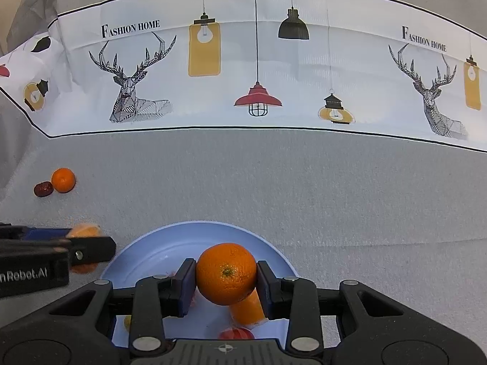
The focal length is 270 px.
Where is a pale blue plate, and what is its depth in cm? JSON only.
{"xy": [160, 251], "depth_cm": 27.5}
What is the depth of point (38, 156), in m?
0.413
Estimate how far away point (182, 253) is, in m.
0.276
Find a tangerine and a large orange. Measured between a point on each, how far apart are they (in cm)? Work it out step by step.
Tangerine: pixel (62, 178), depth: about 33.8 cm
Large orange: pixel (225, 272), depth: about 13.0 cm
Difference in the image plane: about 24.9 cm
Depth difference = 33.8 - 13.0 = 20.8 cm
Total distance = sqrt(difference in the image plane^2 + depth difference^2) = sqrt(24.9^2 + 20.8^2) = 32.4 cm
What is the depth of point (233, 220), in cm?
31.0
